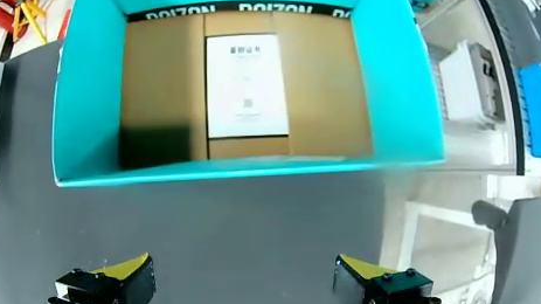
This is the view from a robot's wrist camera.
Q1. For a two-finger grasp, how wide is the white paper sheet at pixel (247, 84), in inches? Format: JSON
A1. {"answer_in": 4.5}

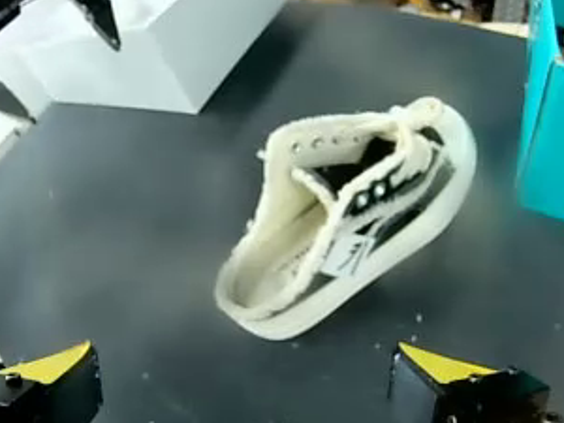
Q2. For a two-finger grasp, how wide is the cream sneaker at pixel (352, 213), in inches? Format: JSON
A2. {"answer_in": 5.4}

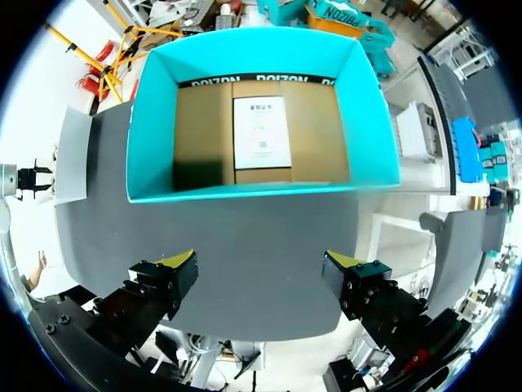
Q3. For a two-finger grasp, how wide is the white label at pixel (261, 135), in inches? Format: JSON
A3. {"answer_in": 4.5}

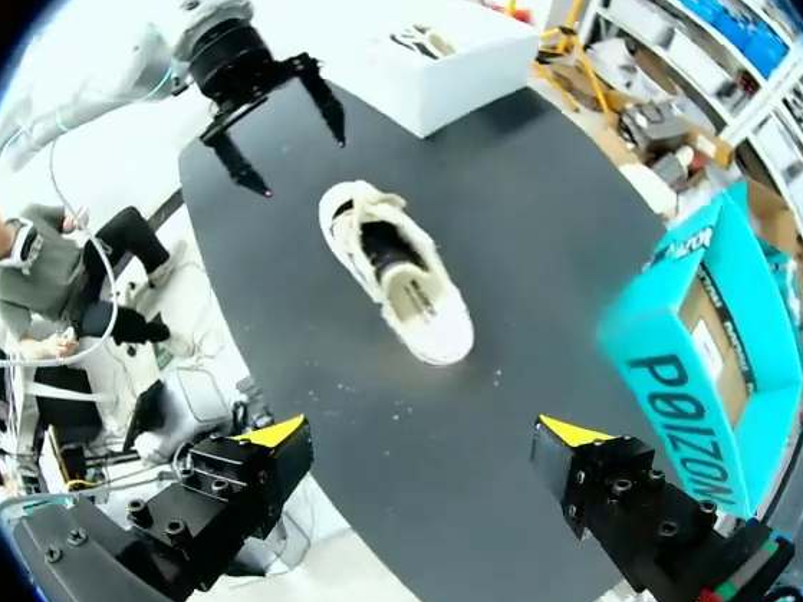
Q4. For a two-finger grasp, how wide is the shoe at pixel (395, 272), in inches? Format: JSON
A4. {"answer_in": 3.4}

